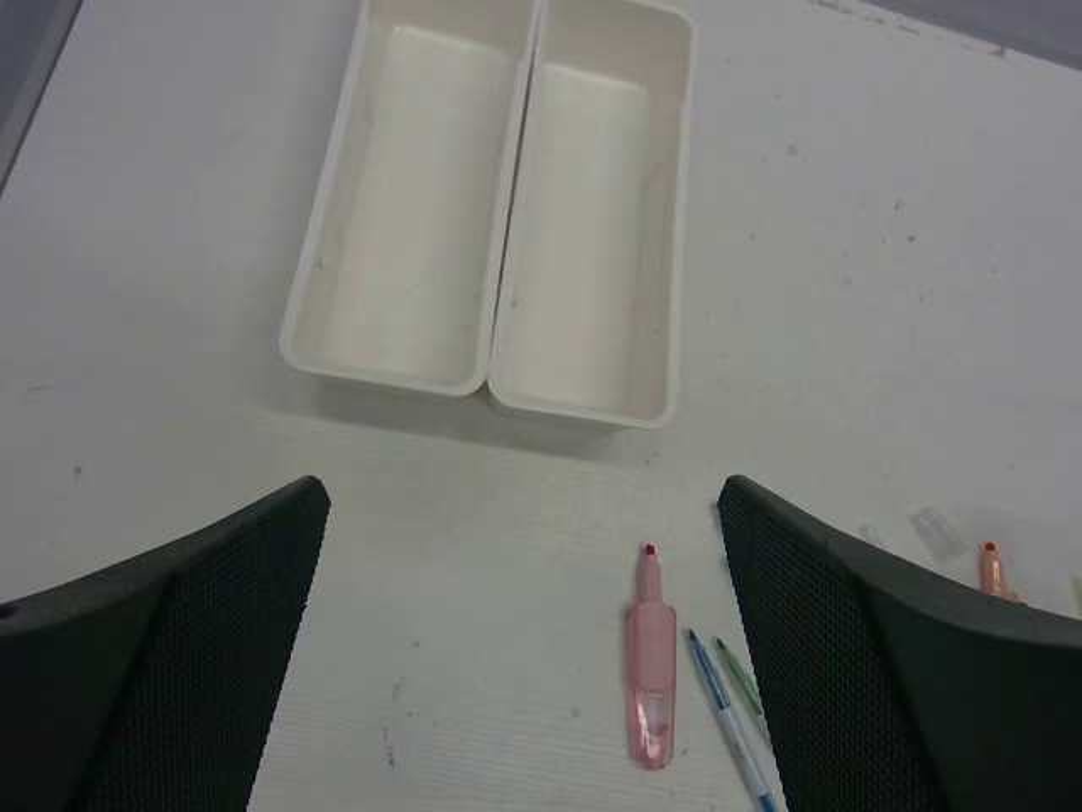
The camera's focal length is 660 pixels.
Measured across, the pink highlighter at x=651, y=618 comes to 0.025 meters.
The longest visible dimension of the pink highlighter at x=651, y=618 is 0.116 meters.
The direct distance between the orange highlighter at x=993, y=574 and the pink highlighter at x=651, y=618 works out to 0.238 meters.
